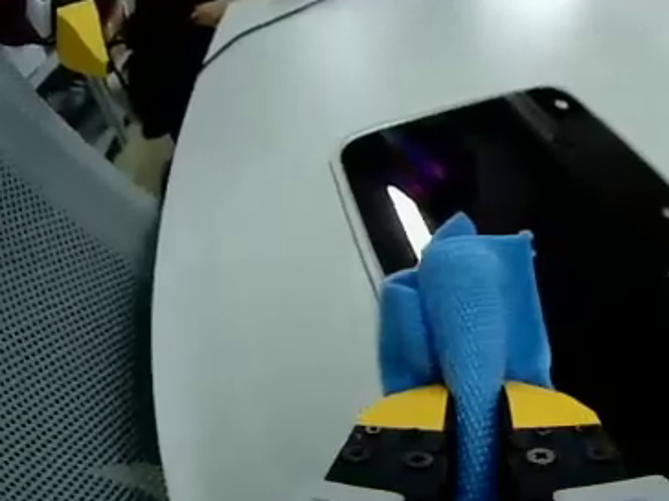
The blue cleaning cloth located at (464, 307) lies at roughly 11.3 centimeters from the camera.
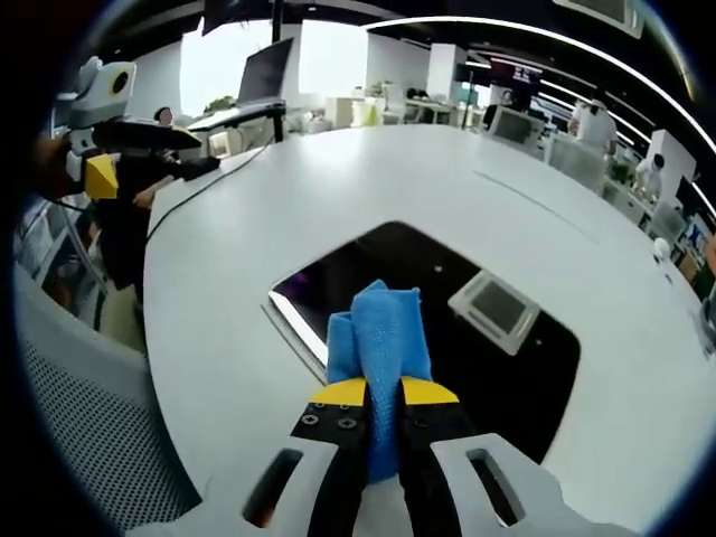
The cloth located at (380, 336) lies at roughly 11.5 centimeters from the camera.
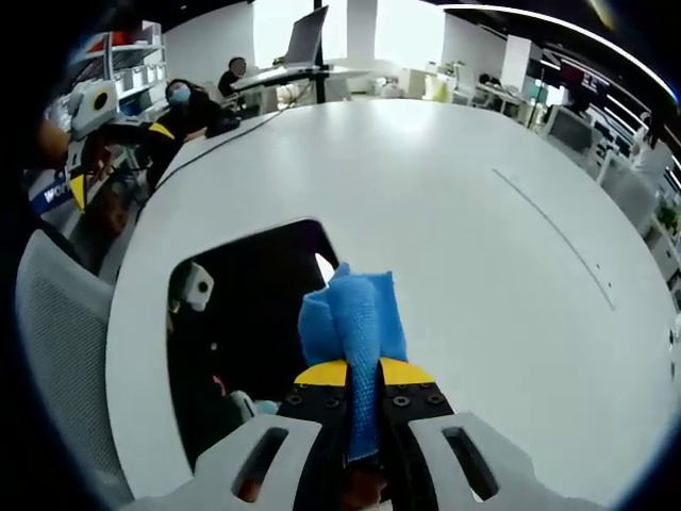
The blue cleaning cloth located at (351, 319) lies at roughly 11.4 centimeters from the camera.
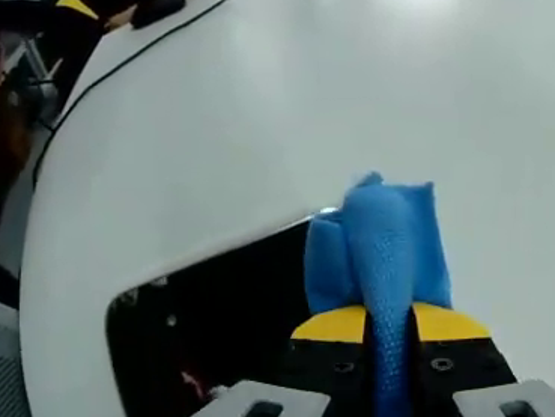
The surface at (436, 312) lies at roughly 9.0 centimeters from the camera.
